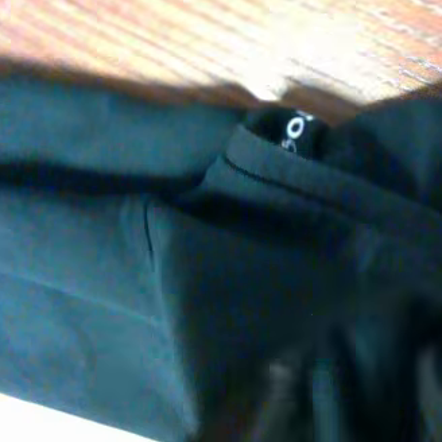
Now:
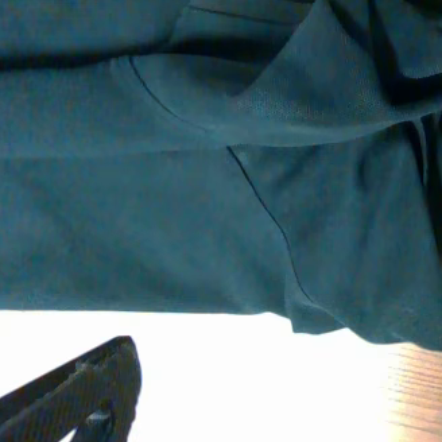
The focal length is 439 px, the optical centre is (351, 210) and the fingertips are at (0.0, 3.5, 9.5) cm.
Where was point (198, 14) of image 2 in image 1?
[232, 172]
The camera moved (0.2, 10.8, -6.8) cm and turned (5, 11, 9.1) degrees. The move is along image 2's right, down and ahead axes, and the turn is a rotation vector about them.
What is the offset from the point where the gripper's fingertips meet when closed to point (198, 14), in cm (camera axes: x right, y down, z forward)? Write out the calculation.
In image 1: (232, 172)
Lens distortion: small
With the camera's turn undone = (232, 172) rotated by (-5, -11, -9.1) degrees = (134, 237)
Parallax in y = 237 − 14 = 223 px
Pixels from centre = 237 − 210 = 27 px
Depth = (focal length × move down − pixels from centre × move ahead) ÷ parallax = (439 × 10.8 − 27 × (-6.8)) ÷ 223 = (4741.2 − (-183.6)) ÷ 223 = 4924.8 ÷ 223 = 22.1 cm
Right of the camera ≈ -7.8 cm
Down from the camera ≈ -10.0 cm
From the fingertips = (right, down, depth) − fingertips = (-7.8, -10.0, 22.1) − (0.0, 3.5, 9.5) = (-7.8, -13.5, 12.6) cm
Would closing now pinch that exact spot? no
